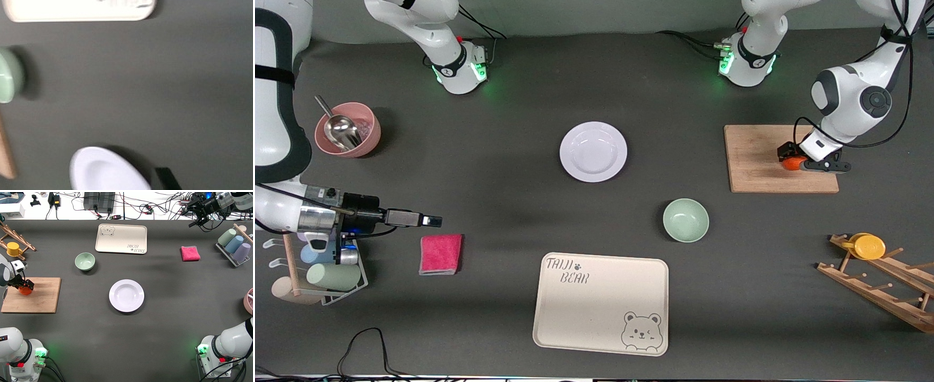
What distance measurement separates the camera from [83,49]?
0.614 m

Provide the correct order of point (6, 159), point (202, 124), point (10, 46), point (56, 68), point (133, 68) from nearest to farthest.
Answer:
1. point (202, 124)
2. point (133, 68)
3. point (56, 68)
4. point (10, 46)
5. point (6, 159)

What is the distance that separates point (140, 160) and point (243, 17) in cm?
31.5

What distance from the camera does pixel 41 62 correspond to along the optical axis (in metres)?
0.716

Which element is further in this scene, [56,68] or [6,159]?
[6,159]

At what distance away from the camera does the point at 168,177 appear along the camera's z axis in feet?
0.479

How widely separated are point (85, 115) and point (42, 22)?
0.658ft

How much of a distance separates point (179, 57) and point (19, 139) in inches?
22.57

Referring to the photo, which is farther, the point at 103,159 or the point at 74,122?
the point at 74,122

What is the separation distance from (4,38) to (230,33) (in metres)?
0.534

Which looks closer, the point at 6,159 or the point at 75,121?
the point at 75,121

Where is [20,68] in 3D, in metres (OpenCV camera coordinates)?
(-0.233, -0.056, 0.742)

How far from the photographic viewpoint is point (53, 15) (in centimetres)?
62.8

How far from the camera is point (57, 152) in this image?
2.650 ft

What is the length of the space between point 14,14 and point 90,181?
0.380 meters

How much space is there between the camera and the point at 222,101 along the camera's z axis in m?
0.482

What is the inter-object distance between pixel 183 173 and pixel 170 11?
0.837ft

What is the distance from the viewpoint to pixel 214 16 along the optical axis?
1.442 feet

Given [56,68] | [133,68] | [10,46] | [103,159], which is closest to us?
[133,68]

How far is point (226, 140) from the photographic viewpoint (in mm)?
502

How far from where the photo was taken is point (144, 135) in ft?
1.971

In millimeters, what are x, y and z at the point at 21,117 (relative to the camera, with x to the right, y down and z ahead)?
(-265, 58, 858)

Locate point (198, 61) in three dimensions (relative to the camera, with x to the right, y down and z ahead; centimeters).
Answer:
(9.3, -4.5, 48.0)
